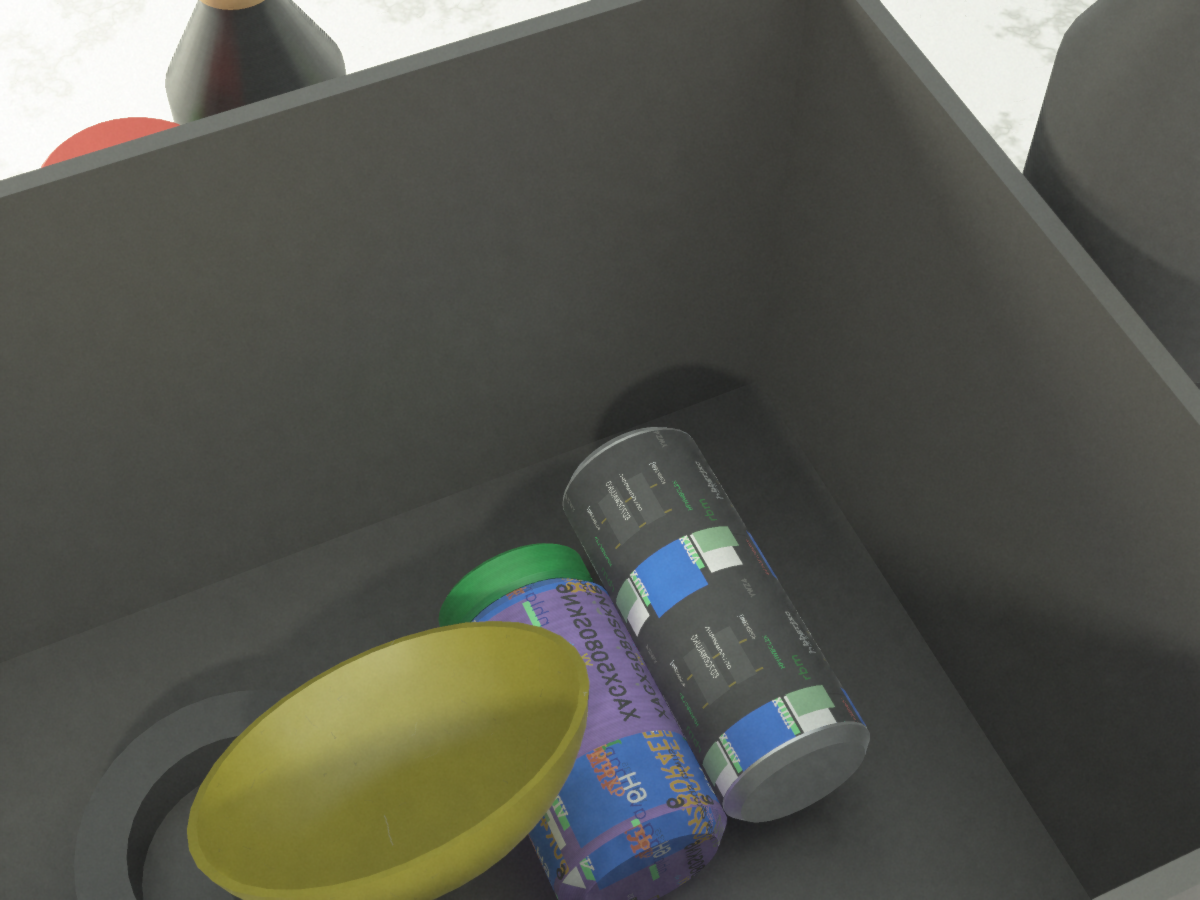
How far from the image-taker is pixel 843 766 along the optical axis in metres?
0.563

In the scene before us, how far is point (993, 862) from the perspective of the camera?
23.30 inches

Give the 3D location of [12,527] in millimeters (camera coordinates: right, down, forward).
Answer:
(-194, 26, 578)

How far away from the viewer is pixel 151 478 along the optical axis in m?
0.590

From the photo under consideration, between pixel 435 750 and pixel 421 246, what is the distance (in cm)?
16.1

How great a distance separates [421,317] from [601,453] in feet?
0.255

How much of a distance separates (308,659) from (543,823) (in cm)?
12.8

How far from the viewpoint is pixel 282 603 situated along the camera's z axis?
0.649 meters

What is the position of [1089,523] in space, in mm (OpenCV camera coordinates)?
(139, 21, 497)

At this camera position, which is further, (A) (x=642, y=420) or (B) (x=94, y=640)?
(A) (x=642, y=420)

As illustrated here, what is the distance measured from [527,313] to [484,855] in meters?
0.211

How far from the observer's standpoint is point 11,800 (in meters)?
0.603

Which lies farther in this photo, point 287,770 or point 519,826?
point 287,770

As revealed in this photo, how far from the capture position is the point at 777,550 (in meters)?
0.663

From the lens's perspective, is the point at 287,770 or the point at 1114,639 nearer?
the point at 1114,639

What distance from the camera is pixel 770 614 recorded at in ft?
1.861

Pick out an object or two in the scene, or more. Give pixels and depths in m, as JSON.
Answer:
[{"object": "can", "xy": [714, 626], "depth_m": 0.563}, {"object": "bowl", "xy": [396, 768], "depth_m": 0.555}]

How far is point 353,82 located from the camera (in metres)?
0.497
